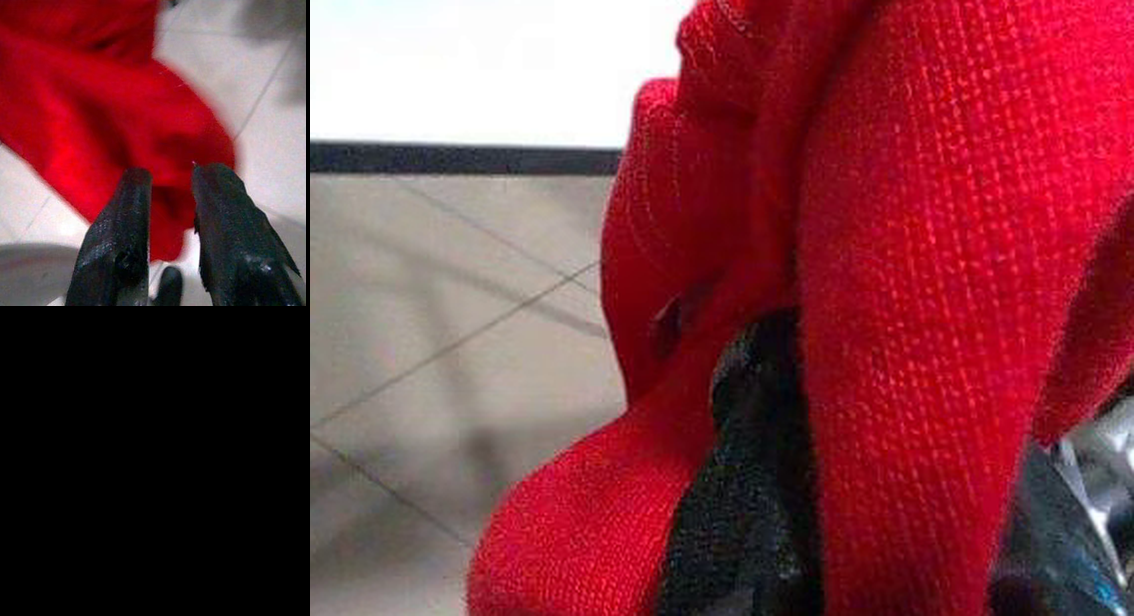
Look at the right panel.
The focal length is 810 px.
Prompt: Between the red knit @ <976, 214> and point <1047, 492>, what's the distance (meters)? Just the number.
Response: 0.029

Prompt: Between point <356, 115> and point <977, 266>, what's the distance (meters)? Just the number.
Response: 0.397

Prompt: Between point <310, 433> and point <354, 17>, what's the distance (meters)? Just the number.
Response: 0.734

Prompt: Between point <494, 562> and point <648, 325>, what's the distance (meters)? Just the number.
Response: 0.041

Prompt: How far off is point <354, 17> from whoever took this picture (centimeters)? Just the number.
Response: 48.6

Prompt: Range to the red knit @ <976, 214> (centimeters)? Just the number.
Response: 5.2

